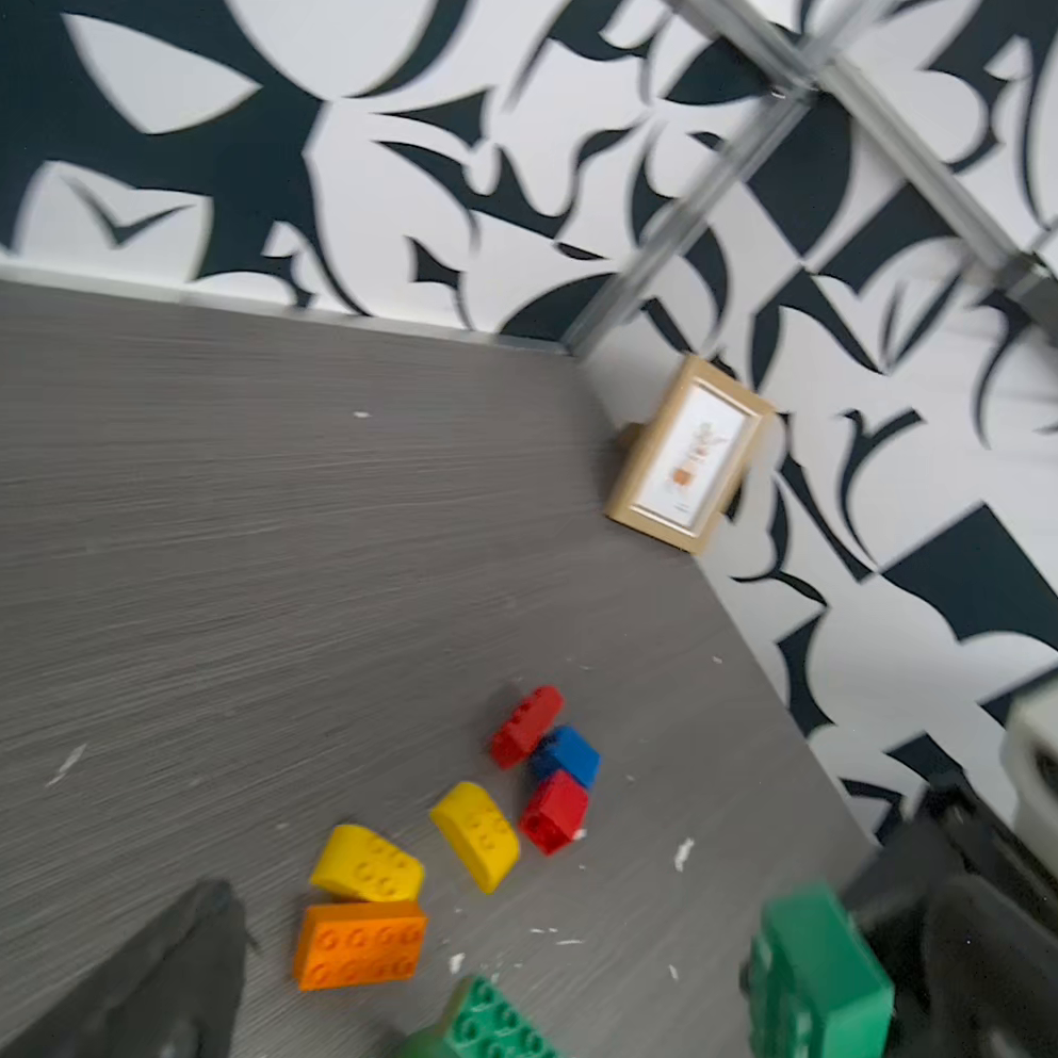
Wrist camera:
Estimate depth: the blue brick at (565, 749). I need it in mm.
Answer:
about 540 millimetres
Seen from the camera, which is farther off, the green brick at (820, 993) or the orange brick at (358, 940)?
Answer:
the orange brick
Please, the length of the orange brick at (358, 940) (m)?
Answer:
about 0.065 metres
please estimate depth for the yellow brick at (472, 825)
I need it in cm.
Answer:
about 46.9 centimetres
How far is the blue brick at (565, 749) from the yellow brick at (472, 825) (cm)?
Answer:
about 9.6 centimetres
